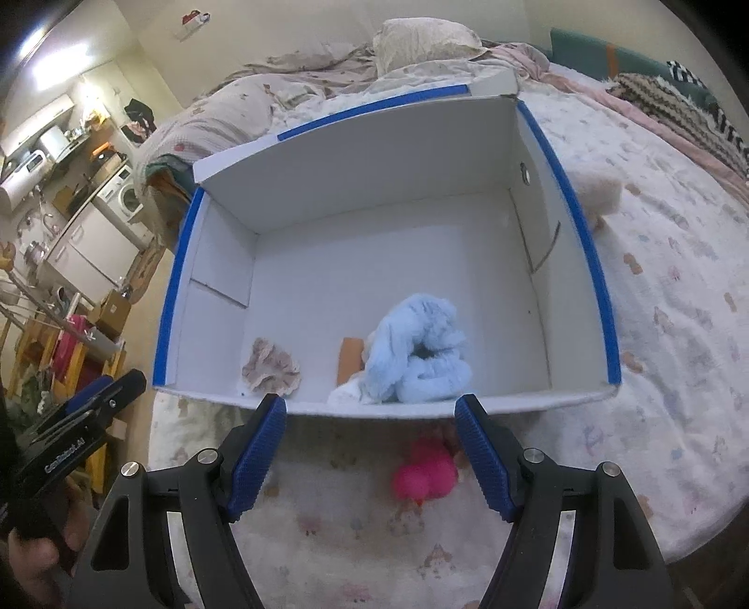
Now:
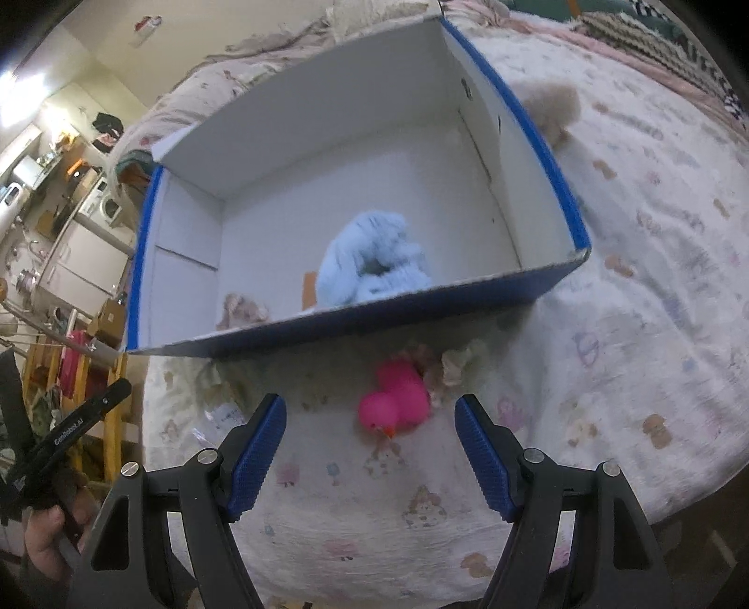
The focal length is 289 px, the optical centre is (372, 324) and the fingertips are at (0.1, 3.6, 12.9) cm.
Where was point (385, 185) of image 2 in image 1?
[432, 258]
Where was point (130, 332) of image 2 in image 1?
[157, 364]
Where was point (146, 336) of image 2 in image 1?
[173, 372]
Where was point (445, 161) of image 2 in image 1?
[492, 242]
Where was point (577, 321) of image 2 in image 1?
[589, 417]
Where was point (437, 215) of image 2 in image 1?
[480, 300]
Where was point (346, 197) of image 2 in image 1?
[391, 264]
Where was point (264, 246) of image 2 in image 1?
[300, 296]
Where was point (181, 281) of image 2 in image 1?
[212, 317]
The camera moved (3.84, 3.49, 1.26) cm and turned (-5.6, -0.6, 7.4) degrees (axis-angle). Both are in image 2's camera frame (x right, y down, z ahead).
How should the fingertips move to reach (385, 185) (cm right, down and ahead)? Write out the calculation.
Same point in image 1: (432, 258)
Lens distortion: small
Corrected for the turn = (432, 258) rotated by (5.6, 0.6, -7.4) degrees = (426, 220)
Shift in x = 426 - 385 = 41 px
Pixels from centre = 426 - 372 = 54 px
Depth = (focal length * move right - pixels from centre * move ahead) / shift = (289 * 3.84 - 54 * 1.26) / 41 = (1109.76 - 68.04) / 41 = 1041.72 / 41 = 25.4 cm
Right of the camera ≈ 1.2 cm
Down from the camera ≈ -13.4 cm
Offset = (right, down, depth) - fingertips = (1.2, -13.4, 25.4) - (0.1, 3.6, 12.9) = (1.1, -17.0, 12.5) cm
Between the fingers? no
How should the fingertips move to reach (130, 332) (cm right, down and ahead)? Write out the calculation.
Same point in image 1: (157, 364)
Lens distortion: too large to triangulate
Estimated depth ≈ 19.7 cm
Right of the camera ≈ -22.4 cm
Down from the camera ≈ 0.7 cm
Offset = (right, down, depth) - fingertips = (-22.4, 0.7, 19.7) - (0.1, 3.6, 12.9) = (-22.5, -2.9, 6.8) cm
Between the fingers? no
